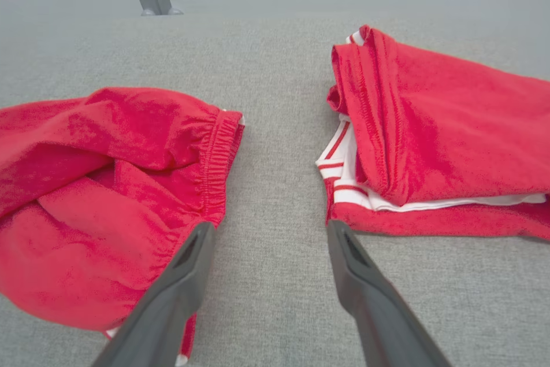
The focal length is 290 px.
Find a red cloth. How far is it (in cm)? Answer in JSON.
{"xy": [471, 130], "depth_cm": 19.9}
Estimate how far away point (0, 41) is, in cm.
37.0
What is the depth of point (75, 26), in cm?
37.4
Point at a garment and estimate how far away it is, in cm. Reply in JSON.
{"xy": [65, 188], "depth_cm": 20.1}
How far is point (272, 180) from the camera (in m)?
0.222
